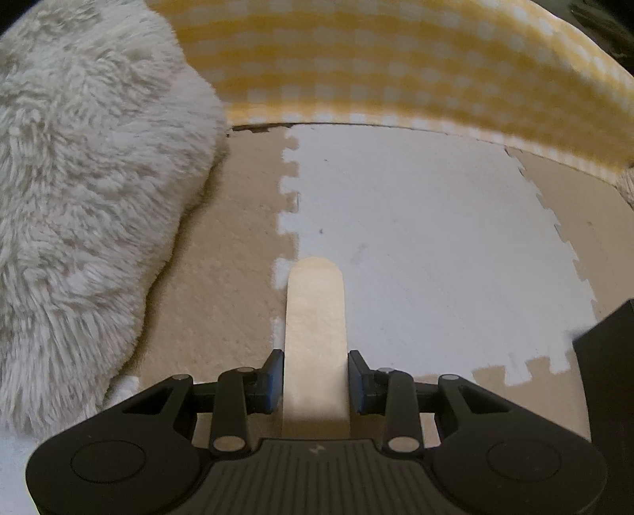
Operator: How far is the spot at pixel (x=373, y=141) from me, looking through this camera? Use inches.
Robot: 11.3 in
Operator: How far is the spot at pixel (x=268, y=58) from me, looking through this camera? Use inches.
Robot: 9.1 in
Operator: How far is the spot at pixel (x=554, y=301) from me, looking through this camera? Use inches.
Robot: 7.4 in
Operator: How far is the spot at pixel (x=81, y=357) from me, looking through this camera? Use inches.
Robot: 4.5 in
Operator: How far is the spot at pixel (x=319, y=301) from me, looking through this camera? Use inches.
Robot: 6.3 in
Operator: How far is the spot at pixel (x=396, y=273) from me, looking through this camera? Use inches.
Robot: 7.8 in
